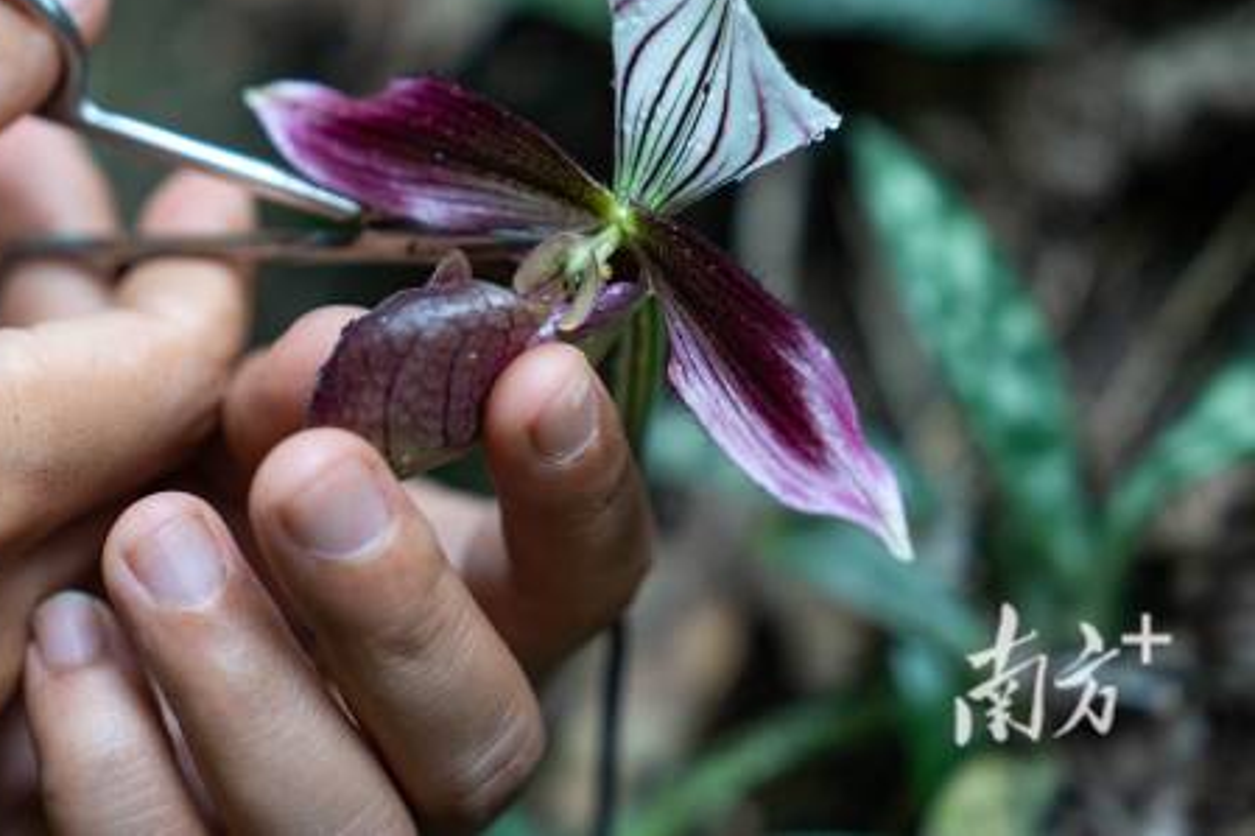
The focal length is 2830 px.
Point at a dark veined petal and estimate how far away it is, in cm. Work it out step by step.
Pixel: (429, 155)
Endpoints: (250, 104), (607, 202)
Size in pixels = √((607 − 250)² + (202 − 104)²) = 370 px
True size ≈ 5.0 cm
Depth = focal length × true size / size in pixels = 2830 × 5.0 / 370 = 38.2 cm
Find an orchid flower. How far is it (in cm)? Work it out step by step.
Pixel: (596, 241)
Endpoints: (250, 102), (898, 487)
Size in pixels = √((898 − 250)² + (487 − 102)²) = 754 px
True size ≈ 9.5 cm
Depth = focal length × true size / size in pixels = 2830 × 9.5 / 754 = 35.7 cm
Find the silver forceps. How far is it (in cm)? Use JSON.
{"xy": [211, 160], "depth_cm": 39.4}
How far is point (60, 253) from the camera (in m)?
0.440
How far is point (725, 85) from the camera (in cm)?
35.0
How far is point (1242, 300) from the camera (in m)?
0.520
